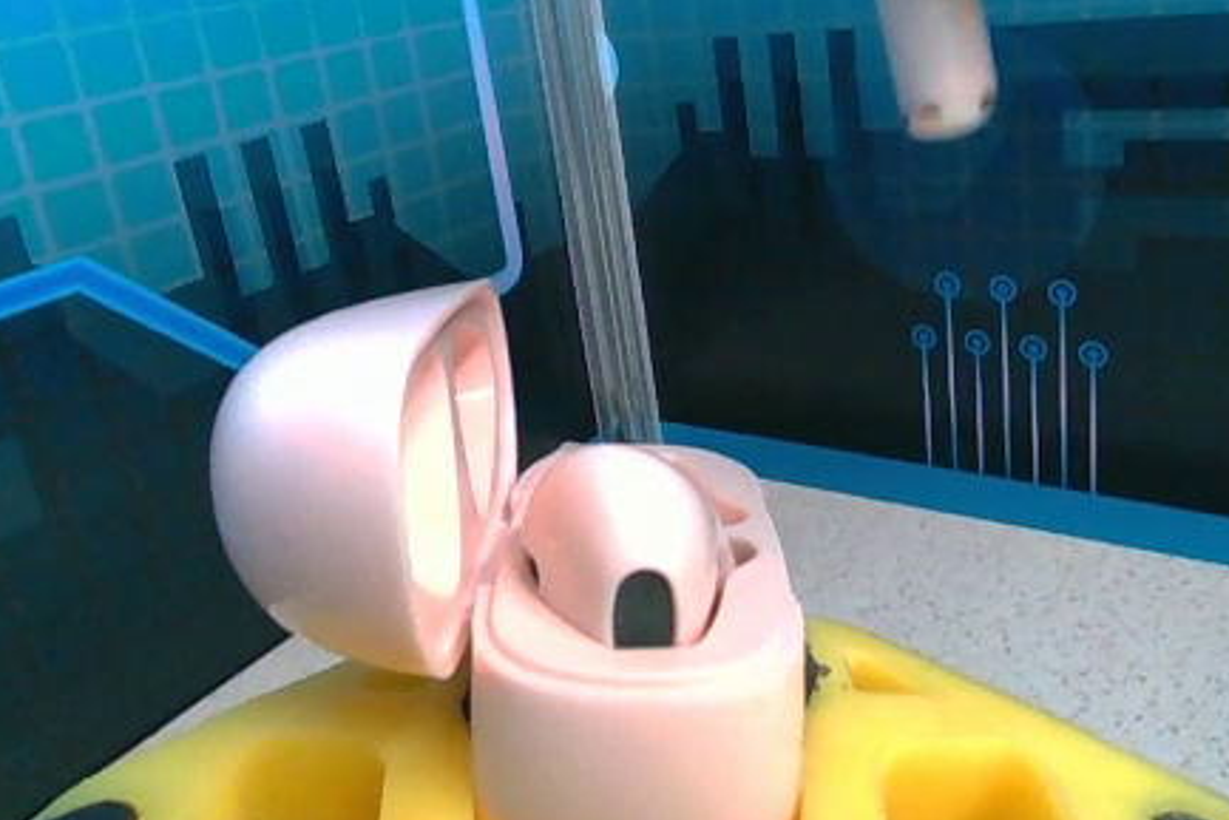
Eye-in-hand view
[request] If the lid should be pushed toward the earbud at (620, 540), do the fingers go on its left or right side in the camera image?
Options: right | left
[reply] left
[request] If the arms must not cross, with one working from the image's left and the other from its right, which object goes to the left arm, the lid or the earbud at (620, 540)?
Options: the earbud | the lid
[reply] the lid
